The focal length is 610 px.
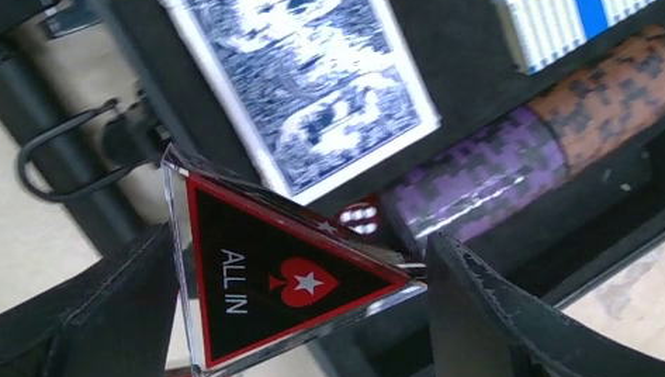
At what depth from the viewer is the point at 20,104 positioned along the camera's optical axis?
214mm

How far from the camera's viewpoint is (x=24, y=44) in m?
0.22

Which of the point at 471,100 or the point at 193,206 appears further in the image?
the point at 471,100

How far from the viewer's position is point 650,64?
9.42 inches

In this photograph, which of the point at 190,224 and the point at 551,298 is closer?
the point at 190,224

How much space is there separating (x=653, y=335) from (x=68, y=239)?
1.173 feet

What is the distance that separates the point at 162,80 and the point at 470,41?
11.3cm

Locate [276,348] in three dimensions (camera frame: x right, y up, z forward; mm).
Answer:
(-14, -40, 159)

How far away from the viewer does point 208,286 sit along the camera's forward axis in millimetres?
148

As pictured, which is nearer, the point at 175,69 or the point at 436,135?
the point at 175,69

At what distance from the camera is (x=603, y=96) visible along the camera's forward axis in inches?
9.33

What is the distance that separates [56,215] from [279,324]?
0.14 m

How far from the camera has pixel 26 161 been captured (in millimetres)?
220

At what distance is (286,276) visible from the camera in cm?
14.8

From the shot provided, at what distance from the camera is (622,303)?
380 millimetres

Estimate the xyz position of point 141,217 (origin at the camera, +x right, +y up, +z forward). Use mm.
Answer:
(-78, -11, 249)

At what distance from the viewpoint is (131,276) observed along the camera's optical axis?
0.11 metres

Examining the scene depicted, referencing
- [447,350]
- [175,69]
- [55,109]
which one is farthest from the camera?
[55,109]

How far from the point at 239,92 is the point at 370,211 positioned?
2.97 inches

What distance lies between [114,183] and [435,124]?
12.6cm

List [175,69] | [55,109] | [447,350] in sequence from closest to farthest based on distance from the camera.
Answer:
[447,350] < [175,69] < [55,109]

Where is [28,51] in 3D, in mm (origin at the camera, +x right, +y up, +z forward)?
(-115, 52, 226)

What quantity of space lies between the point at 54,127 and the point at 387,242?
13.5 cm
